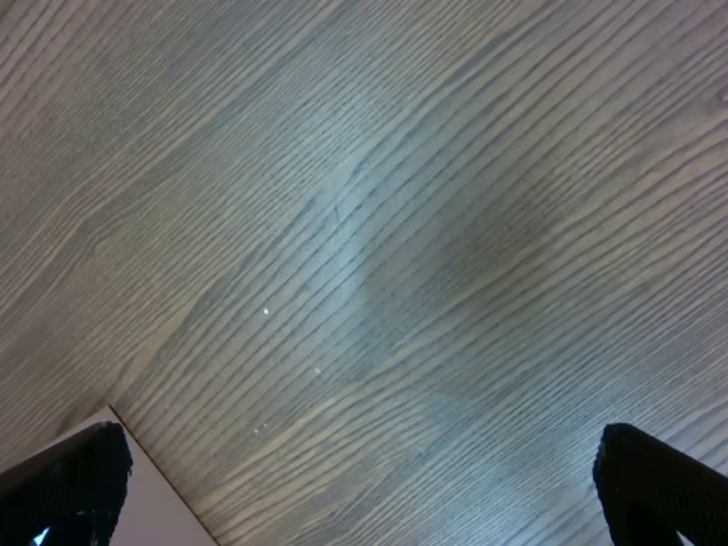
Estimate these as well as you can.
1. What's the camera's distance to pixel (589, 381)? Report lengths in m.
about 0.346 m
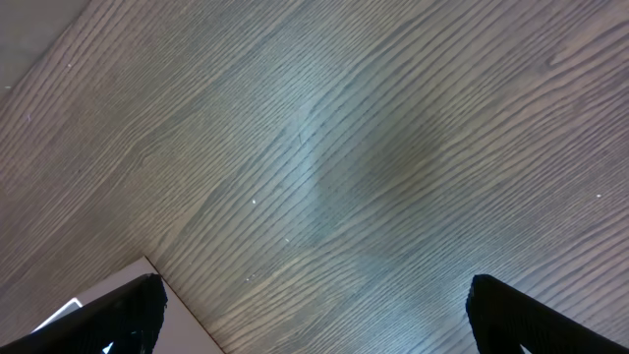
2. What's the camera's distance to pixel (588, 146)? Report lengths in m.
about 0.315 m
